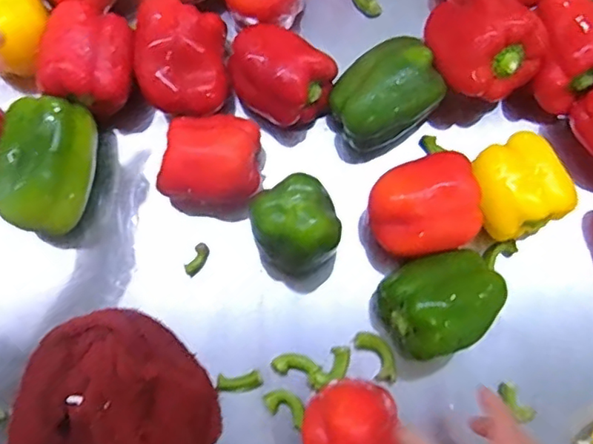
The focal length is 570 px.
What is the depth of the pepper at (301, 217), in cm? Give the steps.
Opposite edges: (274, 186), (320, 265)
True size ≈ 7.5 cm
Apparent size = √((320 − 274)² + (265 − 186)²) = 91 px
Depth = focal length × true size ÷ apparent size = 570 × 7.5 ÷ 91 = 47.0 cm
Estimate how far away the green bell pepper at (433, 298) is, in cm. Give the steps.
Opposite edges: (391, 339), (499, 274)
True size ≈ 10.3 cm
Apparent size = √((499 − 391)² + (339 − 274)²) = 126 px
Depth = focal length × true size ÷ apparent size = 570 × 10.3 ÷ 126 = 46.6 cm
